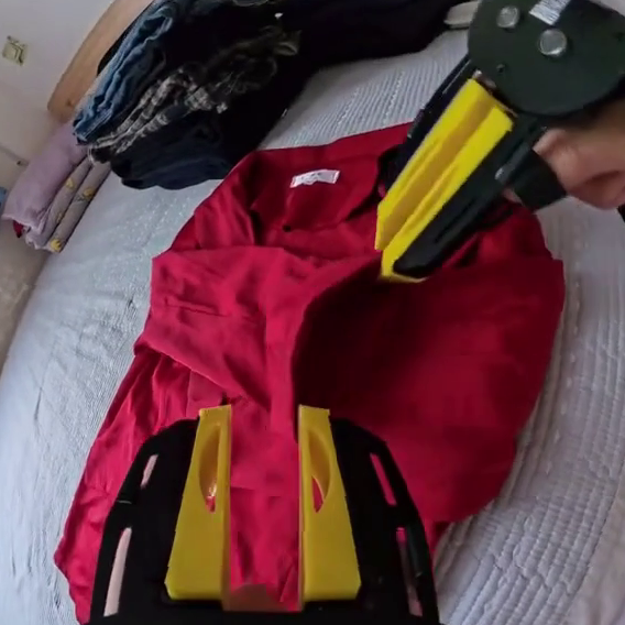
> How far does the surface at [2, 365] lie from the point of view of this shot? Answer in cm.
Its depth is about 138.1 cm.
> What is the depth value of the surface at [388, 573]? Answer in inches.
Estimated at 2.1 in.
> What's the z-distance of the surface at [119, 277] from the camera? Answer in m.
That's 0.675 m.
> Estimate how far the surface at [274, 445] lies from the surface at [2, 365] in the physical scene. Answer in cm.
230.5 cm
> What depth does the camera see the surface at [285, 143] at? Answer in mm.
The depth is 545 mm.
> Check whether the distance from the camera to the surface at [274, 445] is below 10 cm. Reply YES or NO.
NO
